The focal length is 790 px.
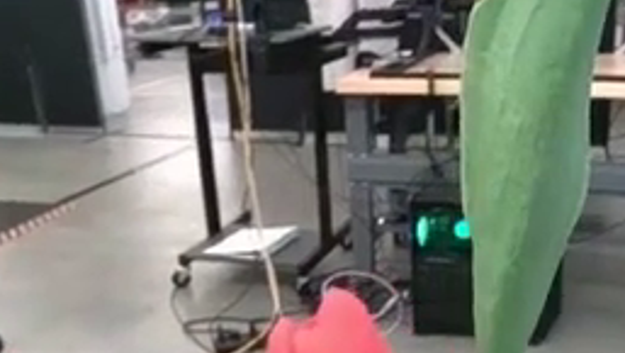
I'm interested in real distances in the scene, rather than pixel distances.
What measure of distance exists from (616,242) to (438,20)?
1272 mm

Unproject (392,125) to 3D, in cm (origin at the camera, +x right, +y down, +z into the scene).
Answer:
(31.0, -18.6, 297.4)

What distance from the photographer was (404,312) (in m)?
2.87

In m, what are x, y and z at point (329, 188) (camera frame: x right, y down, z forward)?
(0.089, 0.061, 3.598)

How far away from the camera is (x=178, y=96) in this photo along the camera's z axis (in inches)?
260.63

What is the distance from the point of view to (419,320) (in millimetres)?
2709

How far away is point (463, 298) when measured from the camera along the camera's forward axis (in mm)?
2637

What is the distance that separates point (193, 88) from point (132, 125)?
9.024ft

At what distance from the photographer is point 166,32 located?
10.096 ft

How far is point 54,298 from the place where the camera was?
3.24 metres

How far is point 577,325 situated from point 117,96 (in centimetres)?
418.5

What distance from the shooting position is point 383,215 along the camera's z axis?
303.2 cm

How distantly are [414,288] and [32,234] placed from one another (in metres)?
2.14

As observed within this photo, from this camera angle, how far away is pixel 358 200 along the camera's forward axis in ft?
9.94
